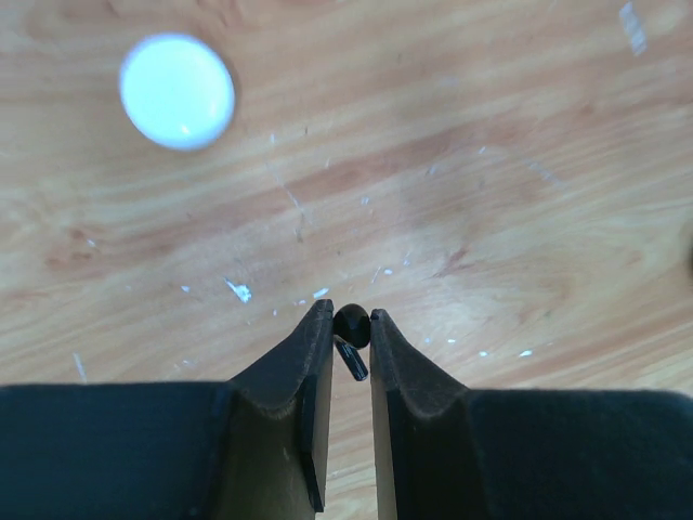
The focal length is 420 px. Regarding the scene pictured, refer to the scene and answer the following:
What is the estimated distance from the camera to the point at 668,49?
22.9 cm

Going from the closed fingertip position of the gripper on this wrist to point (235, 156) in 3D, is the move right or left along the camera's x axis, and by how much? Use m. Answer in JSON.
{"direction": "left", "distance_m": 0.059}

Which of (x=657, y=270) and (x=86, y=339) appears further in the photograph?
(x=657, y=270)

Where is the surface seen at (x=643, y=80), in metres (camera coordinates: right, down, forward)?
(0.160, -0.101, 0.230)

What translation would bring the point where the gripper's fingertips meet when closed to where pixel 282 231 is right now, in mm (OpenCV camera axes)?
(-36, -35, 71)

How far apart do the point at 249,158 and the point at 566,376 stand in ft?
0.723

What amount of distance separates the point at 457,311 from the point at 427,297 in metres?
0.020

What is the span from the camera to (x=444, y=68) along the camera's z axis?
21.8 centimetres

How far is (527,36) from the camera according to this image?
22.0cm

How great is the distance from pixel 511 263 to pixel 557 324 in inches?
1.87

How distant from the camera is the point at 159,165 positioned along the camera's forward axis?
0.687 feet

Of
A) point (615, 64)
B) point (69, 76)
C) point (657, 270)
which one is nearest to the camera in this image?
point (69, 76)

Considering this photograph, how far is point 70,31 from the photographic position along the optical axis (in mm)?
196

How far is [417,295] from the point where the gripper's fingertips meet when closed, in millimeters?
92

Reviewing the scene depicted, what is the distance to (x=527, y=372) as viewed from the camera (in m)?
0.248

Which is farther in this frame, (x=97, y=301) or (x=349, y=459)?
(x=349, y=459)

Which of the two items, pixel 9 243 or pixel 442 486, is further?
pixel 9 243

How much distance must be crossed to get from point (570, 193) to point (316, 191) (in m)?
0.141

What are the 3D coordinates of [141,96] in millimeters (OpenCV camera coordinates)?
(-94, -74, 186)

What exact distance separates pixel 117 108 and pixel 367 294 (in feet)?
0.510

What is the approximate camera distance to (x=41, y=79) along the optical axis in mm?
198

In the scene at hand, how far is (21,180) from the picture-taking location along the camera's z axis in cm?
20.3

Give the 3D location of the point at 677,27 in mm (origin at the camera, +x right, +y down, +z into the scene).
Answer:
(177, -129, 228)

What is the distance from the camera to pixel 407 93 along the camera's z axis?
0.714ft

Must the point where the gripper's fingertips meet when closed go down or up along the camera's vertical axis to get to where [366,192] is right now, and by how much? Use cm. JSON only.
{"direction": "up", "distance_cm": 5.6}

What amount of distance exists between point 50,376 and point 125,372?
3.8 cm

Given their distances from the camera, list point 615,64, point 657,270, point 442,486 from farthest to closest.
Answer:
point 657,270
point 615,64
point 442,486
